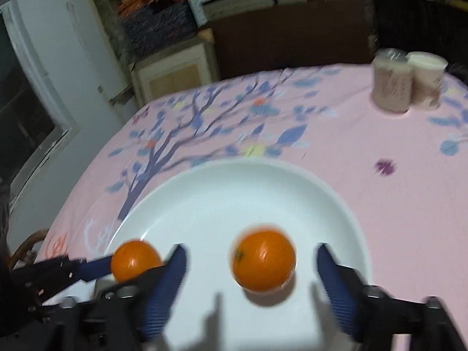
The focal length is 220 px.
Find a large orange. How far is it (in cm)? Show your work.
Pixel: (264, 257)
Edges: (231, 260), (296, 260)
Size in pixels = 296 − 231 = 65 px
Actual size ≈ 4.4 cm
Depth = focal length × actual size / size in pixels = 220 × 4.4 / 65 = 14.9 cm
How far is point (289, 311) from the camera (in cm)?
15.4
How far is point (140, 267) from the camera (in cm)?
17.0
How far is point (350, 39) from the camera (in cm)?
86.3
